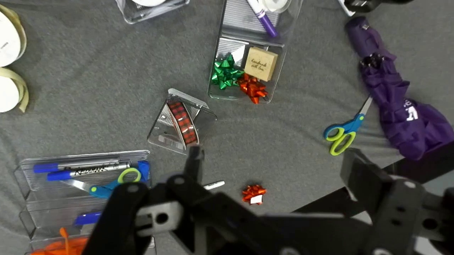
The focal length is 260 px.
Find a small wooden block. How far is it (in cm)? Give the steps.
Location: (261, 63)
Edges: (246, 59), (274, 68)
Span in the image = √((274 - 246)² + (68 - 59)²) = 29 px
True span ≈ 5.8 cm
Depth = focal length × true span / span in the image = 260 × 5.8 / 29 = 52.0 cm
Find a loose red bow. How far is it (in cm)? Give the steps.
Location: (254, 194)
Edges: (242, 190), (262, 197)
Span in the image = √((262 - 242)² + (197 - 190)²) = 21 px
True span ≈ 5.4 cm
Depth = focal length × true span / span in the image = 260 × 5.4 / 21 = 66.9 cm
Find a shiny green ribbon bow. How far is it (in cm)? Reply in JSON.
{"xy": [226, 73], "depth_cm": 50.8}
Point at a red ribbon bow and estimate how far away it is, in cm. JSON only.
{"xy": [253, 87], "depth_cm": 49.4}
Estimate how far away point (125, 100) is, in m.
0.518
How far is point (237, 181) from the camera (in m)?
0.673
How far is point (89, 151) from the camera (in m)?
0.557
